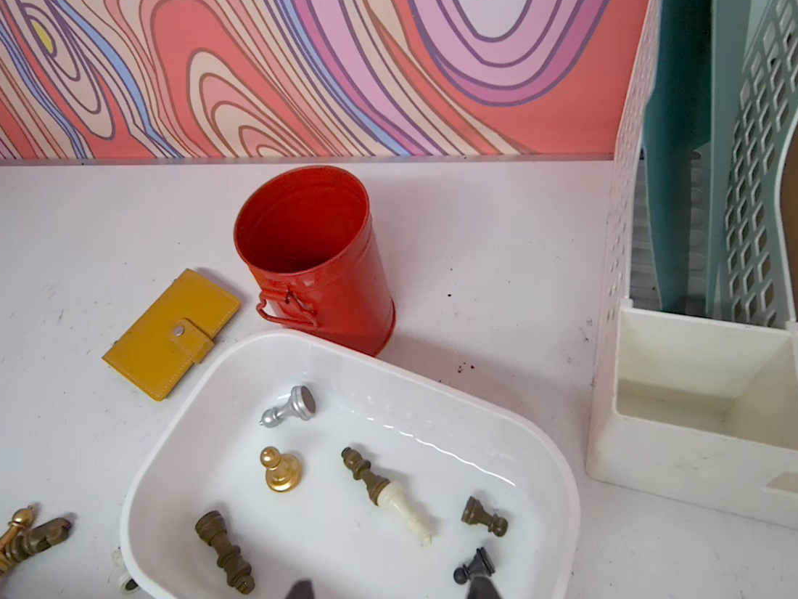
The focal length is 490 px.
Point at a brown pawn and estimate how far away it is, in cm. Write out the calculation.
Position in the image: (212, 533)
Edges: (203, 514), (249, 592)
Span in pixels = √((249 - 203)² + (592 - 514)²) = 91 px
Actual span ≈ 5.7 cm
Distance = focal length × actual span / span in pixels = 490 × 5.7 / 91 = 30.7 cm
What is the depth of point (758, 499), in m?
0.27
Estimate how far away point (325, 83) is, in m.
0.51
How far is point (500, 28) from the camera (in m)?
0.43
